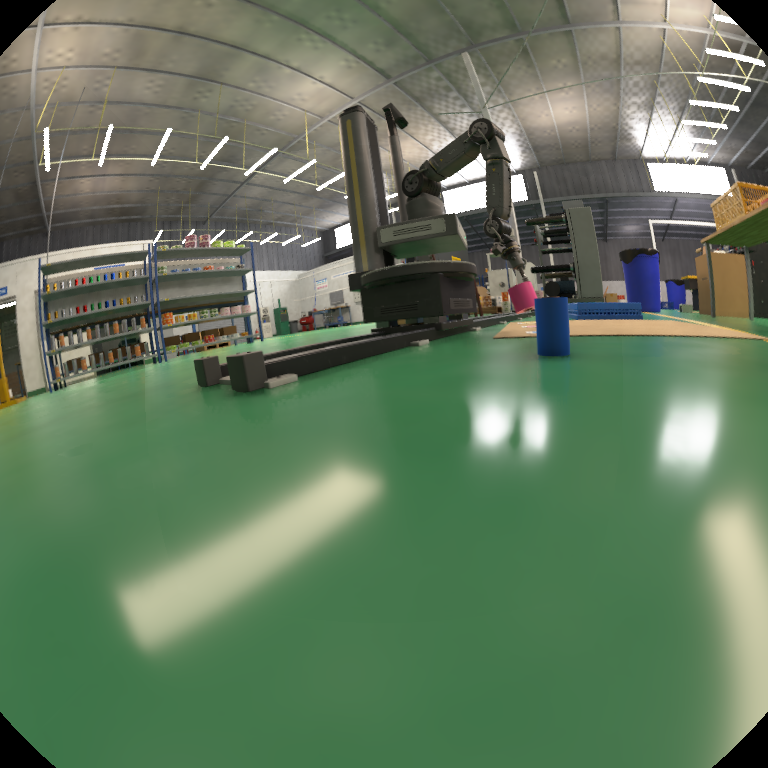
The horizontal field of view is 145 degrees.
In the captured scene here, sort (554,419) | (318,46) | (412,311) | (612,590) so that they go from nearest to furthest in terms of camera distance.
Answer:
(612,590), (554,419), (412,311), (318,46)

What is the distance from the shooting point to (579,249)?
92.13 inches

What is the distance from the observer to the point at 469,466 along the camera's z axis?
0.160m

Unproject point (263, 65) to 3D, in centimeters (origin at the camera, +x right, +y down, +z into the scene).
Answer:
(-230.4, -608.9, 316.2)

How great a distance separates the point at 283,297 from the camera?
13911 millimetres

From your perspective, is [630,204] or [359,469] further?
[630,204]

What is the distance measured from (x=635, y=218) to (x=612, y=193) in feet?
6.751

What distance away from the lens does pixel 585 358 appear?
16.08 inches

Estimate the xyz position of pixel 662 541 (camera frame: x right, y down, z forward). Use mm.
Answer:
(104, 59, 68)

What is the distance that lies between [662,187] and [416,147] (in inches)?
352.96

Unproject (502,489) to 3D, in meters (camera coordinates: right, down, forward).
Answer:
(0.057, 0.051, 0.133)

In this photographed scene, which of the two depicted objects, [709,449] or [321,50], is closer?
[709,449]

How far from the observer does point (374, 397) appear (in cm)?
33.5

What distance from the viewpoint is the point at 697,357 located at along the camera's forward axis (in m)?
0.313

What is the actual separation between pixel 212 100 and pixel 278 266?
390.65 inches

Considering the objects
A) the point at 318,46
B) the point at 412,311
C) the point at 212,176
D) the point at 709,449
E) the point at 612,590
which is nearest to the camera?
the point at 612,590

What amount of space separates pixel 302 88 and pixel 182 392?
24.506ft

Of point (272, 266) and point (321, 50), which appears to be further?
point (272, 266)

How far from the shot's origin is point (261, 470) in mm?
182

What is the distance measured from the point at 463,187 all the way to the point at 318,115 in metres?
7.285

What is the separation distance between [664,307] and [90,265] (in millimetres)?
11616

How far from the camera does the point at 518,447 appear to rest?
0.172 m

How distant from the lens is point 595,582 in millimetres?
66
